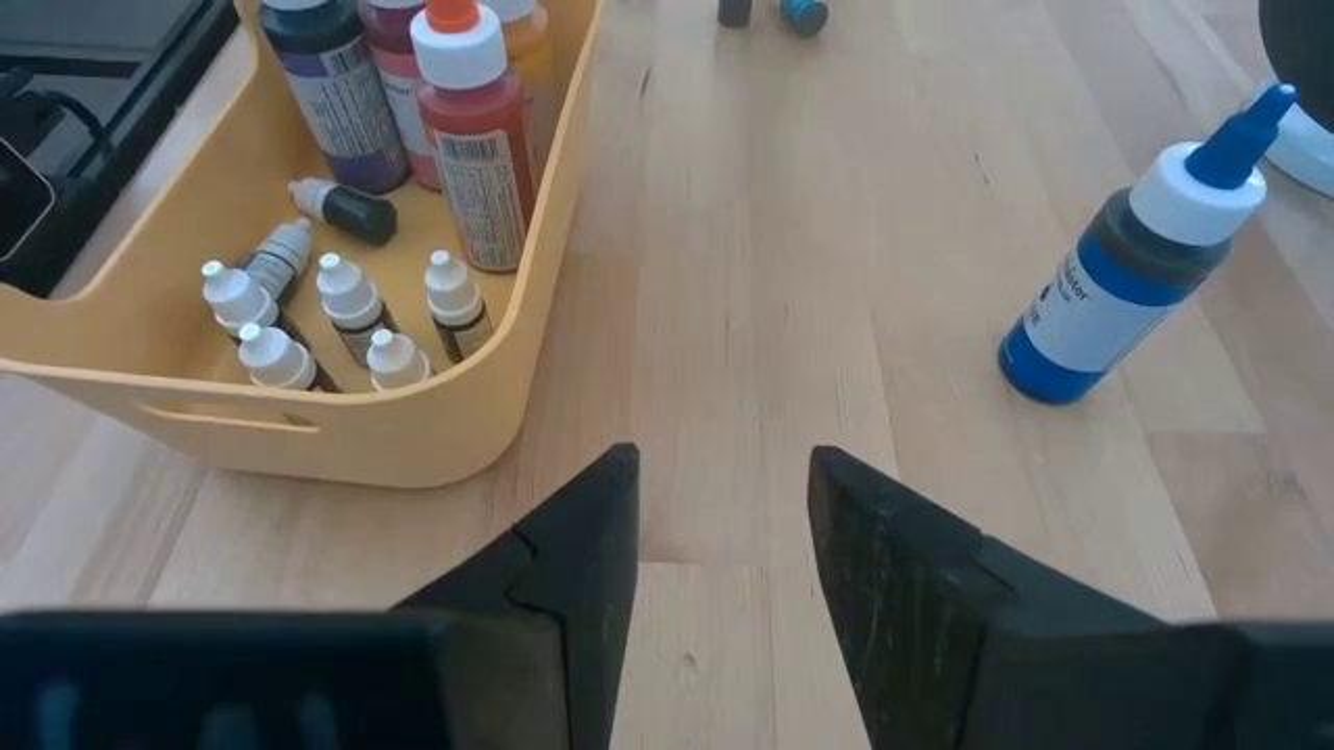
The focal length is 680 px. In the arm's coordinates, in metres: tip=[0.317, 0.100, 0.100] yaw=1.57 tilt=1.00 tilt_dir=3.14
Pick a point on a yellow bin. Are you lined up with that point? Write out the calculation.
Yellow bin: at (495, 373)
Going straight down, the gripper lands at: (706, 658)
Offset right in the picture ≈ -0.054 m
Offset up in the picture ≈ 0.051 m
Picture right, in the arm's axes = (cos(yaw), sin(yaw)) = (cos(1.57), sin(1.57)) = (0.001, 1.000)
Picture up, in the arm's axes = (-sin(yaw), cos(yaw)) = (-1.000, 0.001)
Move = offset right · picture right + offset up · picture up = -0.054 · (0.001, 1.000) + 0.051 · (-1.000, 0.001) = (-0.051, -0.054) m
New position = tip + move = (0.317, 0.100) + (-0.051, -0.054) = (0.266, 0.046) m
Distance to move = √((-0.051)² + (-0.054)²) = 0.074 m
Lined up (within 0.02 m)? 0.074 ≥ 0.02, so no
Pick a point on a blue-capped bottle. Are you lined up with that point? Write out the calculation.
Blue-capped bottle: at (1137, 263)
Going straight down, the gripper lands at: (706, 658)
Offset right in the picture ≈ 0.122 m
Offset up in the picture ≈ 0.090 m
Picture right, in the arm's axes = (cos(yaw), sin(yaw)) = (cos(1.57), sin(1.57)) = (0.001, 1.000)
Picture up, in the arm's axes = (-sin(yaw), cos(yaw)) = (-1.000, 0.001)
Move = offset right · picture right + offset up · picture up = 0.122 · (0.001, 1.000) + 0.090 · (-1.000, 0.001) = (-0.090, 0.122) m
New position = tip + move = (0.317, 0.100) + (-0.090, 0.122) = (0.227, 0.222) m
Distance to move = √((-0.090)² + 0.122²) = 0.152 m
Lined up (within 0.02 m)? 0.152 ≥ 0.02, so no
